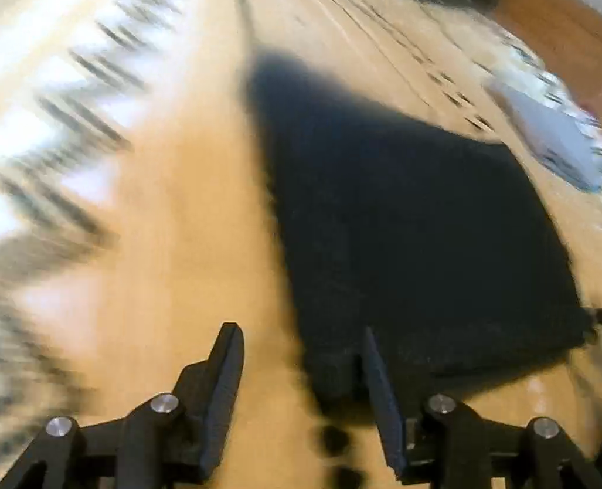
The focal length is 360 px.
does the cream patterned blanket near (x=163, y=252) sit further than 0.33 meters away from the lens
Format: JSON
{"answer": false}
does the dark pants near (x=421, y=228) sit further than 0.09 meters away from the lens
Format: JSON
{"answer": true}
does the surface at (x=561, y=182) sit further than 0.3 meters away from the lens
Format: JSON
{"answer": true}
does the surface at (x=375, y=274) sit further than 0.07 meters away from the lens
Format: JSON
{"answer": true}
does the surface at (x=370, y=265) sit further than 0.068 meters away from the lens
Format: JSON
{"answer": true}
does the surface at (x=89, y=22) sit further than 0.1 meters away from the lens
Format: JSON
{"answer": true}
